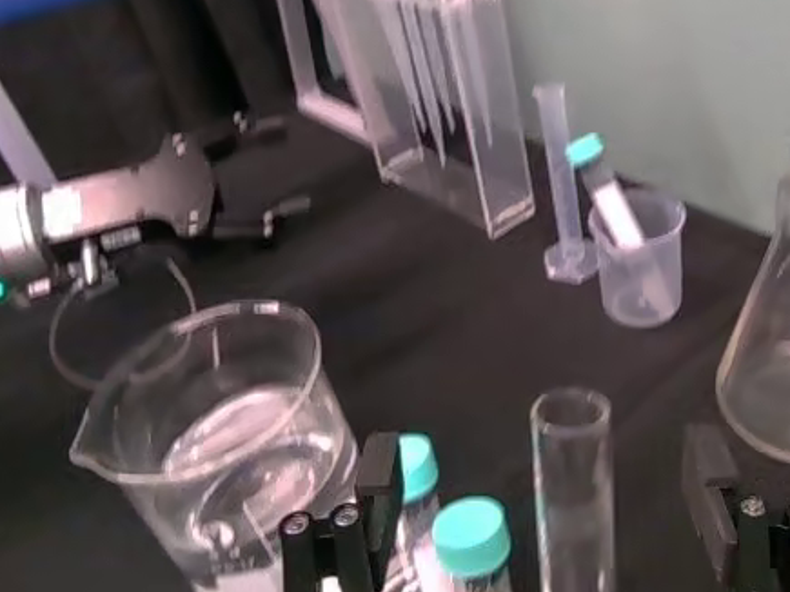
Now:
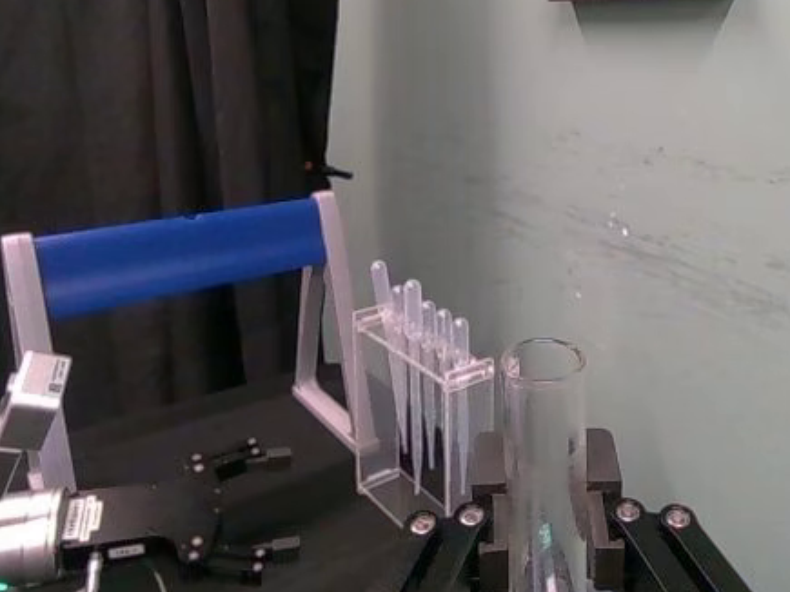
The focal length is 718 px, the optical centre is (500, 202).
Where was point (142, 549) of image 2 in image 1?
[138, 235]
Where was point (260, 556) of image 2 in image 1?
[268, 221]
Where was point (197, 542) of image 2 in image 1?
[194, 215]
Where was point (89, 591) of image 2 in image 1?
[89, 279]
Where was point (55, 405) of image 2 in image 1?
out of view
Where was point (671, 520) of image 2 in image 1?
on the gripper
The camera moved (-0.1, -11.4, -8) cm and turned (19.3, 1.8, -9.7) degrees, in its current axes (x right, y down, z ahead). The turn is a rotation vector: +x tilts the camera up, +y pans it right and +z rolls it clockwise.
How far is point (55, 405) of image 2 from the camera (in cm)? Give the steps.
Same point in image 1: out of view, so can't triangulate
Depth by eye ≈ 39.4 cm
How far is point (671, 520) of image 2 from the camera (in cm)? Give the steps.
Same point in image 1: it moves with the camera, so can't triangulate
Depth by eye ≈ 14.6 cm
